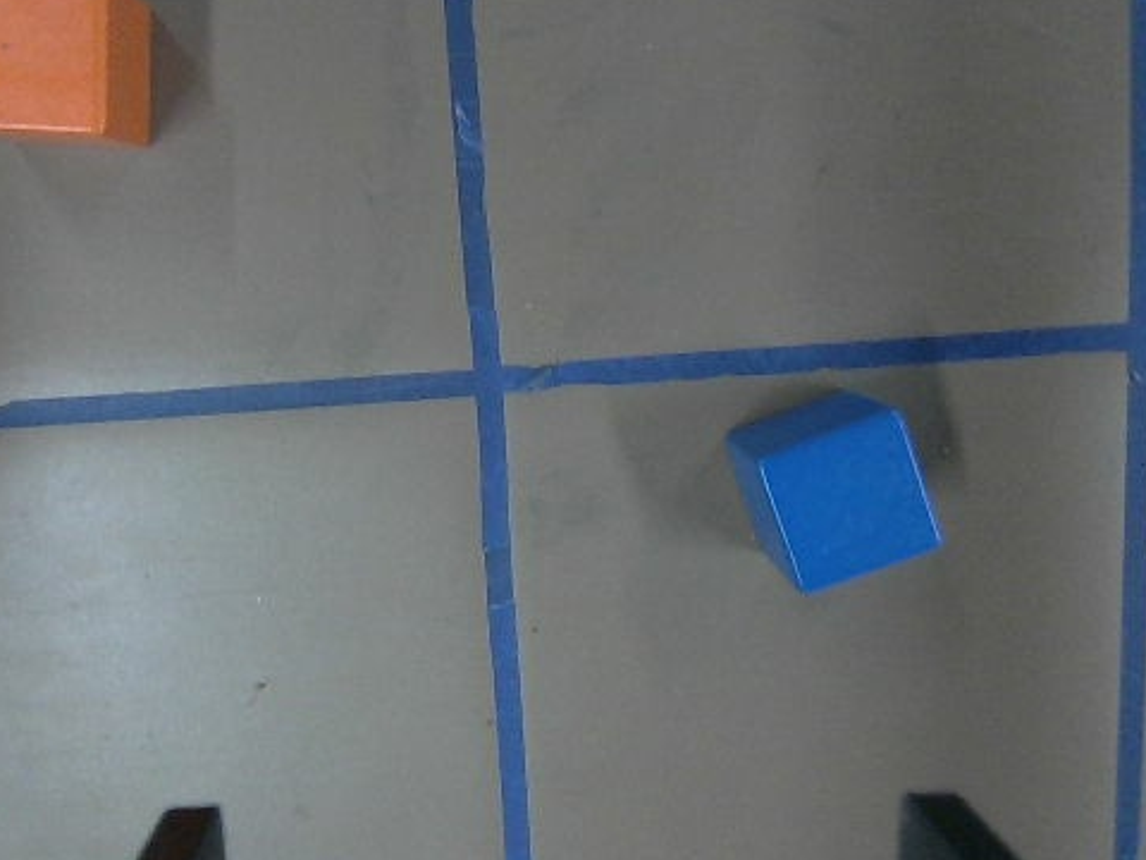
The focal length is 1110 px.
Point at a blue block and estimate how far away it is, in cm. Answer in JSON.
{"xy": [827, 471], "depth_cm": 35.6}
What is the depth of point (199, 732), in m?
0.424
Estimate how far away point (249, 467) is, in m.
0.408
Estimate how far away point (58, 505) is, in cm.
41.0
